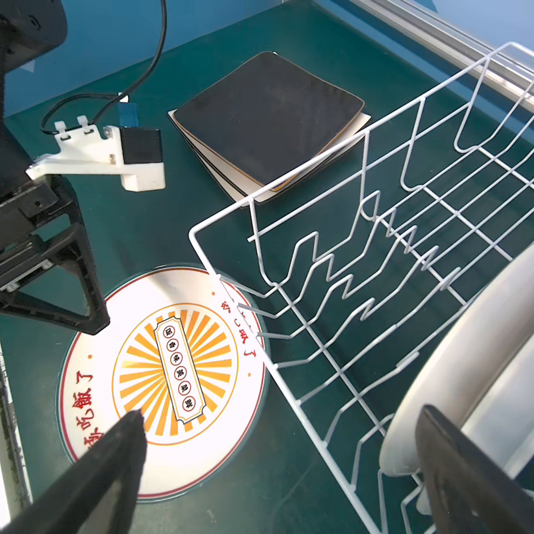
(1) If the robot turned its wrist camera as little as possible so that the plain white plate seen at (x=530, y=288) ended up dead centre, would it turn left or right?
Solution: right
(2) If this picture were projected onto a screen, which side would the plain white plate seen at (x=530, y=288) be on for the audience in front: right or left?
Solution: right
